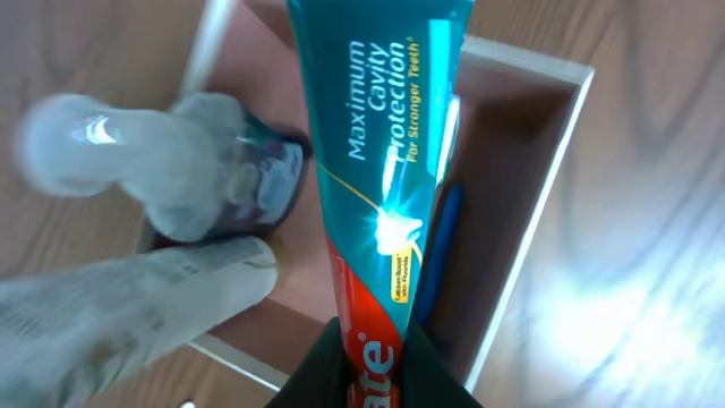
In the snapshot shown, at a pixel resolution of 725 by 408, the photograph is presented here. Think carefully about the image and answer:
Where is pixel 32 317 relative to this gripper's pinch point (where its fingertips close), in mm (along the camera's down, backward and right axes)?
(4, -27, -111)

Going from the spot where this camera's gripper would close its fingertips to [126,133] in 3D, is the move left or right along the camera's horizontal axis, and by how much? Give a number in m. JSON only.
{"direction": "left", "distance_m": 0.090}

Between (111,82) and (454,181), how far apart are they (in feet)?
1.000

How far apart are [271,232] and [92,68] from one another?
22.7cm

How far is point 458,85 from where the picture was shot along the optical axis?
22.5cm

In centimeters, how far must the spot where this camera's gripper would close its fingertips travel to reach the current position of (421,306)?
16.9

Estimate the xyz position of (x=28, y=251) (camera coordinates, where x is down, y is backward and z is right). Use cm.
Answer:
(4.3, -33.7, -31.2)

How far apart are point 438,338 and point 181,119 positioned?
20.8 cm

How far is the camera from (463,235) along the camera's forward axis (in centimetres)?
25.2

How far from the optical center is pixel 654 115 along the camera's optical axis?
0.229m

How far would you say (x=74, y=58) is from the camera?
0.327 m

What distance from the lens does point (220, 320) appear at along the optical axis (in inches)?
7.72

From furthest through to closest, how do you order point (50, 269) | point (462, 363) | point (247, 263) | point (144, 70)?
point (50, 269) → point (144, 70) → point (247, 263) → point (462, 363)

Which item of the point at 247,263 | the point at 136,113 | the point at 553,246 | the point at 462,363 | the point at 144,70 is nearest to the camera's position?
the point at 136,113

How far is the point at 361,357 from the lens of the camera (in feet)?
0.227

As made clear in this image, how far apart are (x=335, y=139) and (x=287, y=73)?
0.813 ft

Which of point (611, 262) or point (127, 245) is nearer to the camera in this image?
point (611, 262)

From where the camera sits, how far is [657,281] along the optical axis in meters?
0.229

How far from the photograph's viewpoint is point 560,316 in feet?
0.790

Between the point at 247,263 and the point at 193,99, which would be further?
the point at 247,263

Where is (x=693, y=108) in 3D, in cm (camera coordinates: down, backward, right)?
(-6.0, -22.5, 20.3)

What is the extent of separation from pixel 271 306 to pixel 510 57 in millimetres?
224

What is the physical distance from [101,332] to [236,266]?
85 millimetres

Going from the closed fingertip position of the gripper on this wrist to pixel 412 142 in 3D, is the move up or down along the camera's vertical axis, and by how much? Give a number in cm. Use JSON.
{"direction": "up", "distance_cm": 4.3}

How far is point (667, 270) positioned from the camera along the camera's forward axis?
227 millimetres

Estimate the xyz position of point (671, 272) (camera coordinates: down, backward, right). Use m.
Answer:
(0.042, -0.227, 0.191)

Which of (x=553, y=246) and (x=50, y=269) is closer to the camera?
(x=553, y=246)
